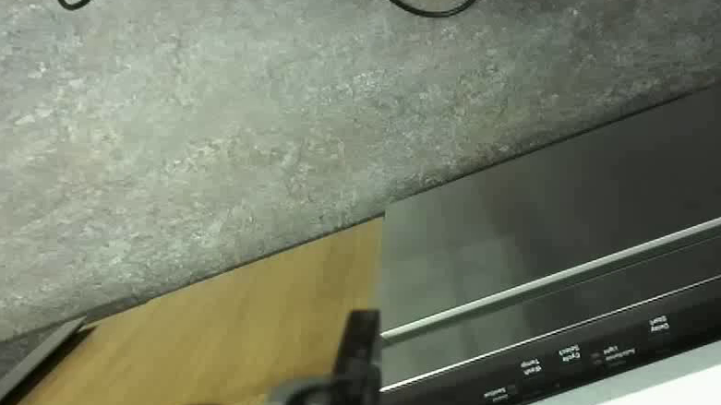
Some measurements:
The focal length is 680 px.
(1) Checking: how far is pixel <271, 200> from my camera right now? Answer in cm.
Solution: 132.9cm.
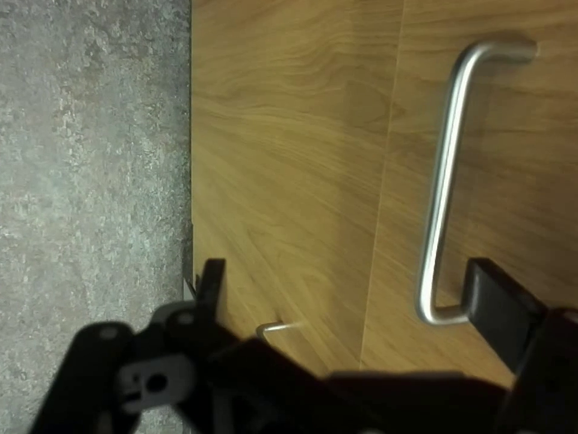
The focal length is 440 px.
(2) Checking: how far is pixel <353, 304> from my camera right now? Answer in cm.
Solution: 31.8cm.
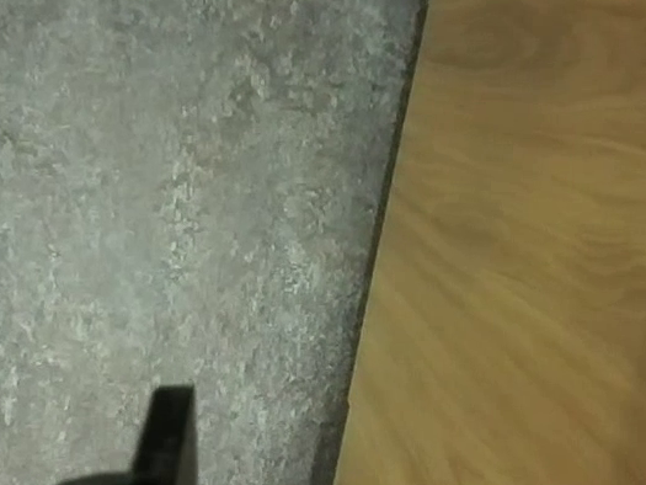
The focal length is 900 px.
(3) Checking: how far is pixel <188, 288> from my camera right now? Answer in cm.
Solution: 103.7cm.
